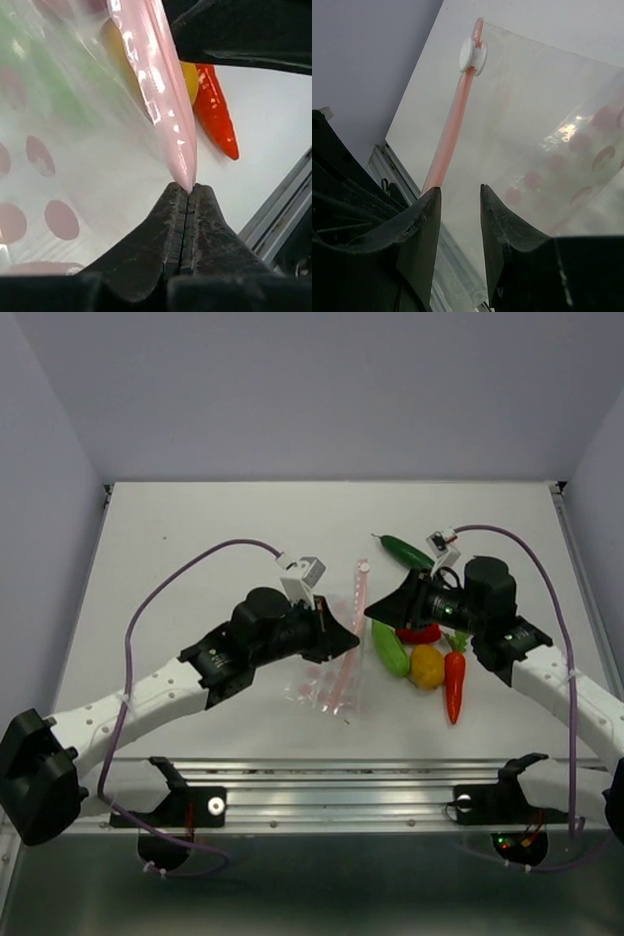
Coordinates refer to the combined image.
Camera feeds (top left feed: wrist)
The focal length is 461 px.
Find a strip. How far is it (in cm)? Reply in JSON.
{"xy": [147, 18], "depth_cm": 12.5}
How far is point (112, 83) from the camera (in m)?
0.361
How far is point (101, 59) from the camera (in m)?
0.358
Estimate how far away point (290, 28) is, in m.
0.142
